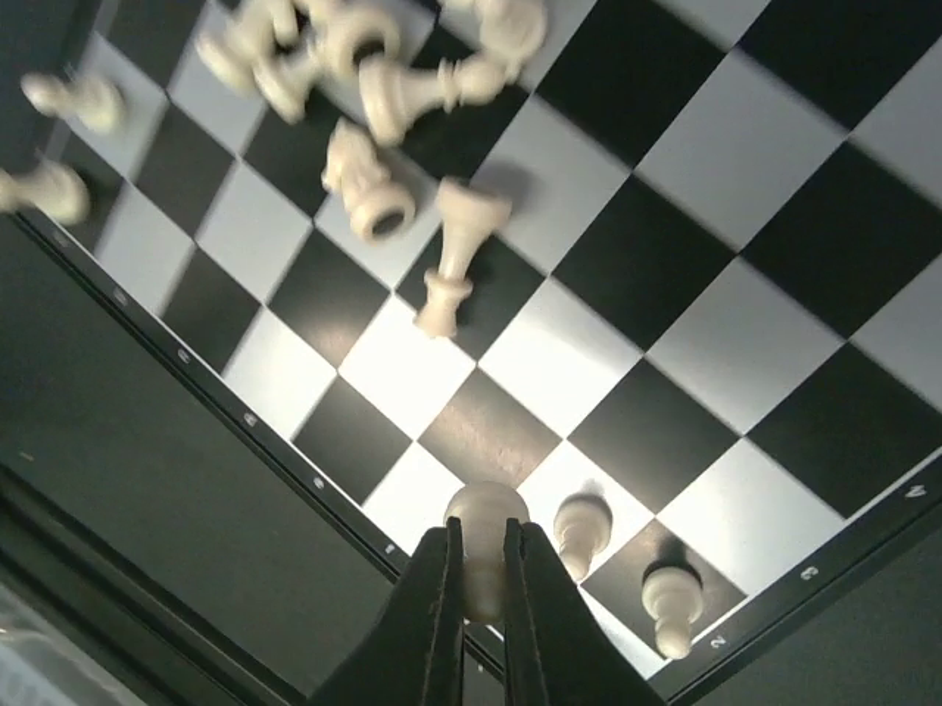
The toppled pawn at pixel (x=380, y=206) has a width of 1.4 centimeters.
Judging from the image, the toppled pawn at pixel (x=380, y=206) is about 3.1 centimeters long.
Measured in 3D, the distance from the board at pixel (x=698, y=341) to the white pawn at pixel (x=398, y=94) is 9.4 centimeters.
